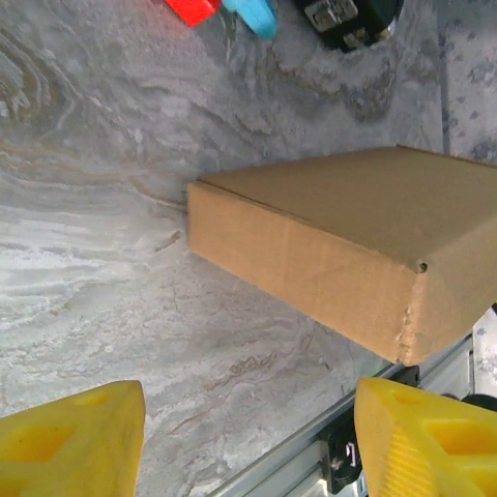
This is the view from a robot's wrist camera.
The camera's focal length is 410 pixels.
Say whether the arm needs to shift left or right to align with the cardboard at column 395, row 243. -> right
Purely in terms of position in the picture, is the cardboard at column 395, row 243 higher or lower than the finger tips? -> higher
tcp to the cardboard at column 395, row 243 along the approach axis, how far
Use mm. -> 107
